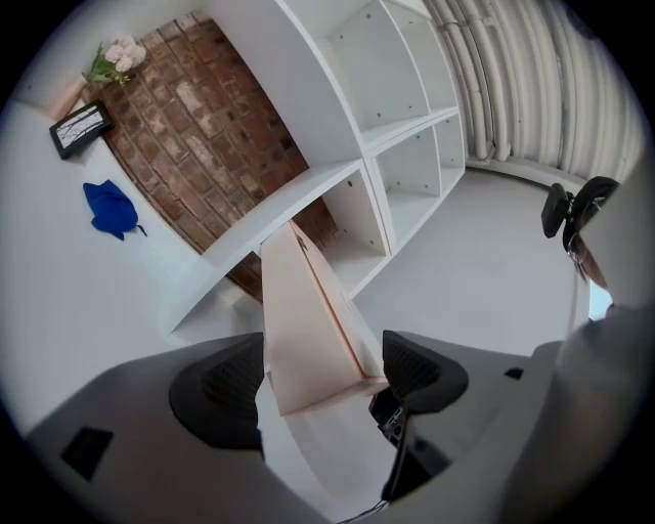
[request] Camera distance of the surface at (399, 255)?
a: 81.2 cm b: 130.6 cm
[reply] a
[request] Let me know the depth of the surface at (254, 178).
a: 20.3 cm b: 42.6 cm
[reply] b
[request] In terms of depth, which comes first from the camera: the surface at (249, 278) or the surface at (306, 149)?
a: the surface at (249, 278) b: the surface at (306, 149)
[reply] b
